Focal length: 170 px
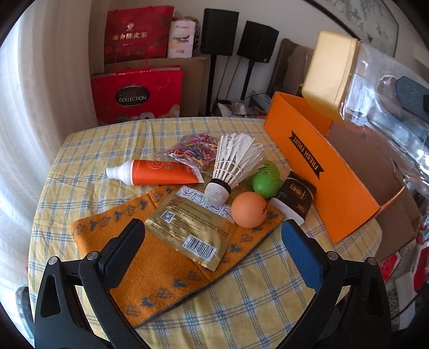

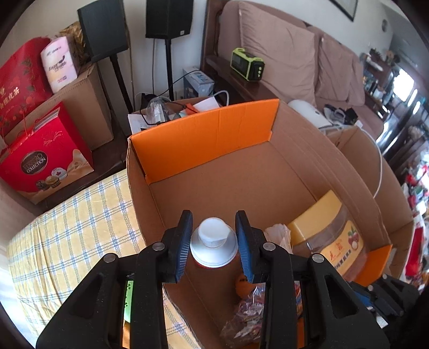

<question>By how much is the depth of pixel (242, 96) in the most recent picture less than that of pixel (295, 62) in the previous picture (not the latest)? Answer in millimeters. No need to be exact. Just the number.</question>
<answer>256</answer>
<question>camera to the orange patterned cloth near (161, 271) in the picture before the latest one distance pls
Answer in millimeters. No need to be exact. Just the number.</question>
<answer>125</answer>
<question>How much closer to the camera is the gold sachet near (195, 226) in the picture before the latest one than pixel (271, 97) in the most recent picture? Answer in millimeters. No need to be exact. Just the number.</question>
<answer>290</answer>
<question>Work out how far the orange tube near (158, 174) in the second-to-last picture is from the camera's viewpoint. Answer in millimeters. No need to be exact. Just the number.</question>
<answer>189</answer>
